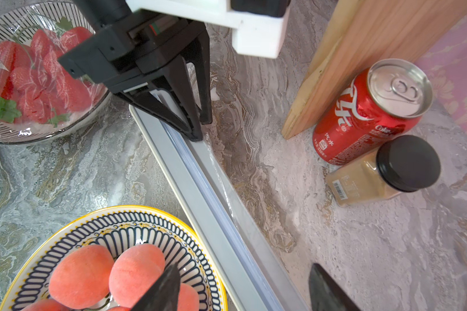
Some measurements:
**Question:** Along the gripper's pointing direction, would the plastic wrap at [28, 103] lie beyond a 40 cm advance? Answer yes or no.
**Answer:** No

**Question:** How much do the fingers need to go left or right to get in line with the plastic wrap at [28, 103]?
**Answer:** The left/right displacement of the plastic wrap at [28, 103] relative to the tool tip is 0.249 m to the left.

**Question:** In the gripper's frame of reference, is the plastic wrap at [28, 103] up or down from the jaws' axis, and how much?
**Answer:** The gripper's vertical error to the plastic wrap at [28, 103], expressed in its own frame, is 0.048 m up.

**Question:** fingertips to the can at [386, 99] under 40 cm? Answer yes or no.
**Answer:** Yes

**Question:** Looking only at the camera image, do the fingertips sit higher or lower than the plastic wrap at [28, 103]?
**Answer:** The fingertips are lower in the camera image.

